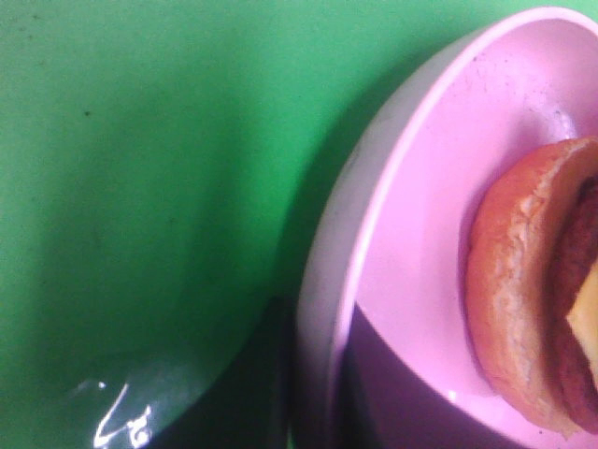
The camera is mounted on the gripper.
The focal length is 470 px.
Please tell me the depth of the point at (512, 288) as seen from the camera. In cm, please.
~13.9 cm.
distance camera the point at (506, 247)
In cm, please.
~14.2 cm.
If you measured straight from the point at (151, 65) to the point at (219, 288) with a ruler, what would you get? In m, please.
~0.052 m.
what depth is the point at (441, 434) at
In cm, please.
~6.0 cm.
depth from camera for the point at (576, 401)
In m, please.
~0.138 m.
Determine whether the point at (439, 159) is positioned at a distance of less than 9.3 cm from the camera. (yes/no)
No.
